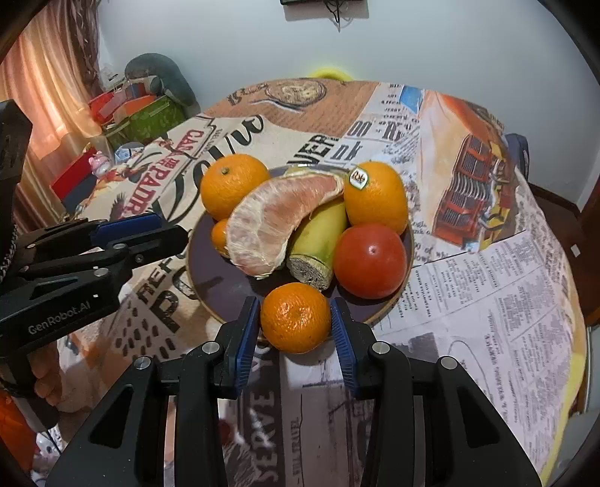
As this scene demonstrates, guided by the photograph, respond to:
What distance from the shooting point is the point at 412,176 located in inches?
9.15

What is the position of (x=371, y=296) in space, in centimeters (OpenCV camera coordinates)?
(5.0, 3.1, 14.0)

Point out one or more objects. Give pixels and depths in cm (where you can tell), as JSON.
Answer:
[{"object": "banana", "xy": [319, 239], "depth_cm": 16.0}, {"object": "dark plate", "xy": [221, 281], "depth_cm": 18.0}, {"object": "tomato", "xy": [369, 260], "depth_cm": 13.2}, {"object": "peeled pomelo wedge", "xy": [270, 224], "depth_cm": 15.2}, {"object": "small mandarin", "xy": [219, 235]}, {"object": "printed cloth", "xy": [487, 299], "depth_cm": 13.8}]

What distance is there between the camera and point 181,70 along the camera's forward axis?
1049 millimetres

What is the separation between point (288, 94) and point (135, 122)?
1150mm

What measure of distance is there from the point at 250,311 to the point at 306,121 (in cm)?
36.0

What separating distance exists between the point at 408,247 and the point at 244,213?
0.126 m

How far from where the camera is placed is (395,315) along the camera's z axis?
5.94 inches

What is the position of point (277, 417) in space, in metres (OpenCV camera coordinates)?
(-0.010, 0.105, 0.116)

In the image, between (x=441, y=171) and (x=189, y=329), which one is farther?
(x=441, y=171)

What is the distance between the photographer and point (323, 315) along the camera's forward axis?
11.4cm

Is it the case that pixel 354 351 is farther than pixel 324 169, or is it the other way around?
pixel 324 169

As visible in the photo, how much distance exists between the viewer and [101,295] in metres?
0.067

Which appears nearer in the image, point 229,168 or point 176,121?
point 229,168

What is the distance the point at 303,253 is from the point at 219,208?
0.085 meters

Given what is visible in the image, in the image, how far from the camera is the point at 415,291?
0.529ft

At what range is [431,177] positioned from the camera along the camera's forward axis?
0.747 feet

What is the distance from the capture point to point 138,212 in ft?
0.901
